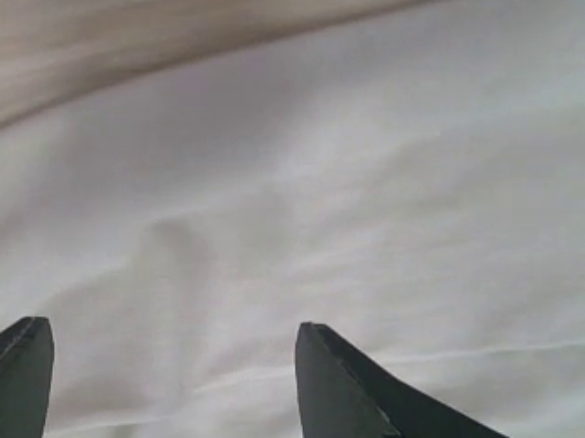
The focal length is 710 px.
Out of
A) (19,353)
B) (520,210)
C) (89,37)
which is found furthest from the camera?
(520,210)

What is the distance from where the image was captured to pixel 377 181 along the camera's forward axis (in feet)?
0.64

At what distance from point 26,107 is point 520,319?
15.1 cm

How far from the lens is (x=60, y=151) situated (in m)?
0.19

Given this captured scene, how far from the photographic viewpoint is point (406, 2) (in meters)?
0.18

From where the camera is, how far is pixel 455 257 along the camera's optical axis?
204mm

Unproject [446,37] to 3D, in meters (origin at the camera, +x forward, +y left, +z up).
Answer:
(0.180, -0.036, 0.044)

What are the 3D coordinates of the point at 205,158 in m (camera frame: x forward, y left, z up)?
(0.191, 0.024, 0.016)

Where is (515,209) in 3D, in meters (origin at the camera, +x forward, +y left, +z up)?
(0.198, -0.058, 0.002)

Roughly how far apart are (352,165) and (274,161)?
0.02 meters

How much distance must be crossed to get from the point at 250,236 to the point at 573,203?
0.278 feet

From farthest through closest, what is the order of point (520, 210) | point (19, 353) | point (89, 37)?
point (520, 210)
point (89, 37)
point (19, 353)

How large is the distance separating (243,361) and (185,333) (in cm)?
2.0

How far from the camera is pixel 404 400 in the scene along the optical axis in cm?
10.3

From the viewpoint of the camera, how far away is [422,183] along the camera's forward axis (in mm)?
195

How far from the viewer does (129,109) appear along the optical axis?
185 millimetres

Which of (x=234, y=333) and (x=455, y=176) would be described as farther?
(x=234, y=333)

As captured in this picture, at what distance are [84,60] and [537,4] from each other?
11.0 cm

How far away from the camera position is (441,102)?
0.610ft

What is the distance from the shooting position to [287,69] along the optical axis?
0.597 ft

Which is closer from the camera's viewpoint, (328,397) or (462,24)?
(328,397)

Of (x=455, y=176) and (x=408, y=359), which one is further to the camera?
(x=408, y=359)

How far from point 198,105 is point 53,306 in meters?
0.08
